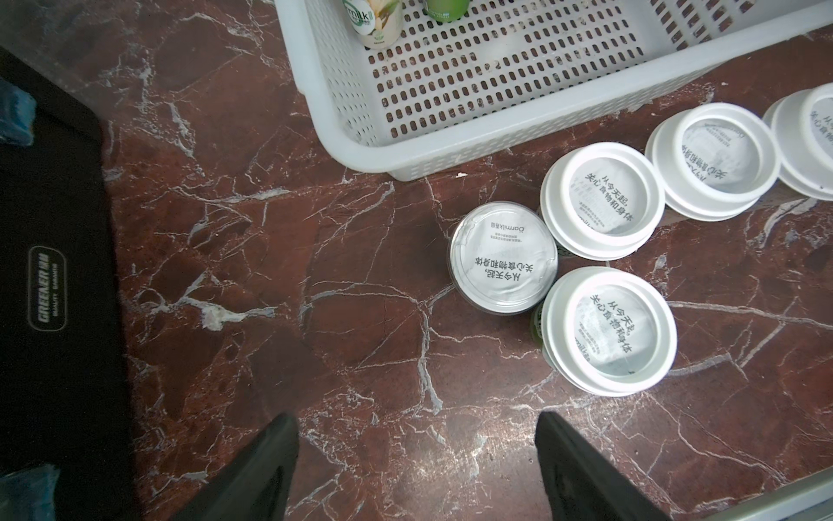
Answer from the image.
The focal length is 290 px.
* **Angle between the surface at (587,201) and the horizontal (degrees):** 4
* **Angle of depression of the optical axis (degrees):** 79
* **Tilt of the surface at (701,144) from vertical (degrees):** 59
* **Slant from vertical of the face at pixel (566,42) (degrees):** 89
